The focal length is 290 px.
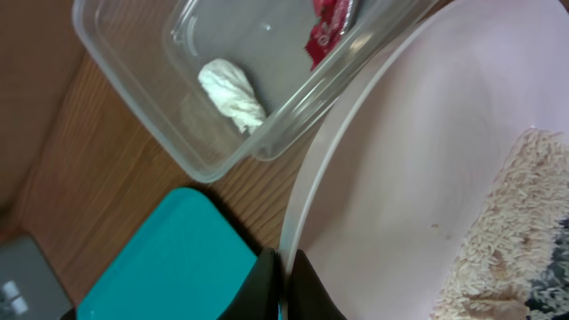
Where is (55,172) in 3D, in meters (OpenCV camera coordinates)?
(-0.382, 0.024, 0.483)

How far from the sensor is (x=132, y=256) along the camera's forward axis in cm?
43.1

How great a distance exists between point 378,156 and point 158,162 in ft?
1.085

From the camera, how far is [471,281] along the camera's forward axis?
0.508ft

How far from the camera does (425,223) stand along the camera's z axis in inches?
5.43

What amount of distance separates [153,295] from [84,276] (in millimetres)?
177

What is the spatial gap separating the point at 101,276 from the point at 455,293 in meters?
0.534

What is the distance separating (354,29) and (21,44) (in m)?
0.379

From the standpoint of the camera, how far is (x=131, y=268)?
44.2 cm

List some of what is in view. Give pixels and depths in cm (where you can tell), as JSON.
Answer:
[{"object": "white plate", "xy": [418, 169], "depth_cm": 12.6}, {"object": "white tissue", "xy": [230, 93], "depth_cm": 27.0}, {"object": "clear tub", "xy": [188, 108]}, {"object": "red wrapper", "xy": [331, 25], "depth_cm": 21.9}, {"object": "teal serving tray", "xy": [169, 266], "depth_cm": 40.4}]

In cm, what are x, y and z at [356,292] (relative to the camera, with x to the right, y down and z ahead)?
(3.3, 5.8, 12.5)

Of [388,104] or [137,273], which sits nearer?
[388,104]

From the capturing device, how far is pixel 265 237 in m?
0.329

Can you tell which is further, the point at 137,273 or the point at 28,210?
the point at 28,210

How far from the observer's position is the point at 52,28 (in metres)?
0.332

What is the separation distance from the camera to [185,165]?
0.710 ft

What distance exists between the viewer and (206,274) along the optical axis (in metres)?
0.376

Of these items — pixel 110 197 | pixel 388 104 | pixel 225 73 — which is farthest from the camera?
pixel 110 197
